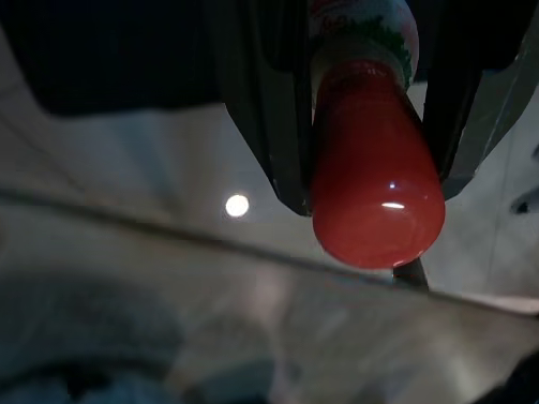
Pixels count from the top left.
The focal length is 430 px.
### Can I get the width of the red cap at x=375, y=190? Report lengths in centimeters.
2.2

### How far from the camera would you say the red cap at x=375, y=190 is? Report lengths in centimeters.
7.2

